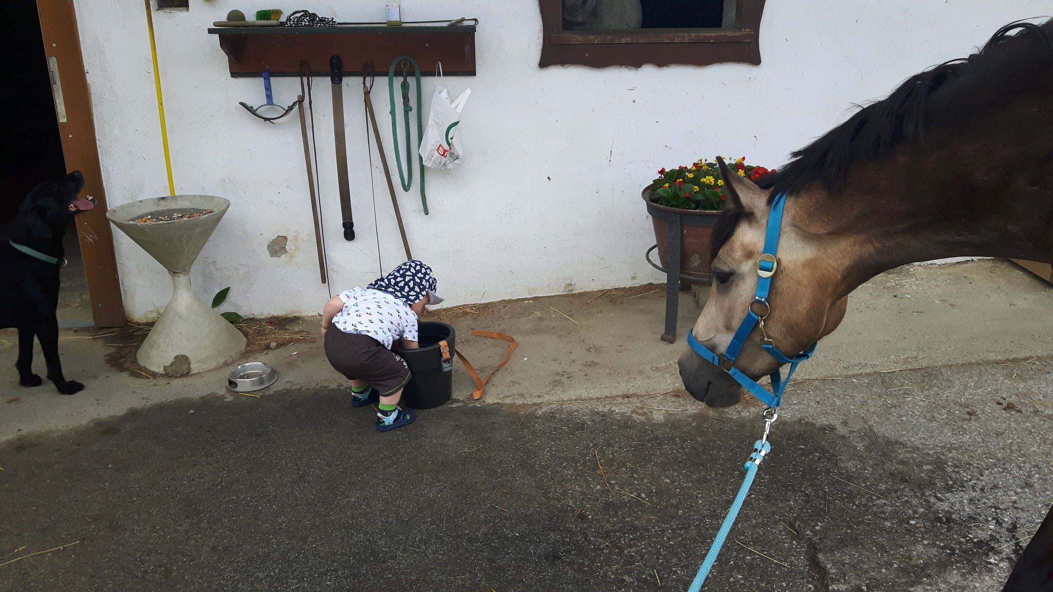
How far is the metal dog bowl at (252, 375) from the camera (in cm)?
377.5
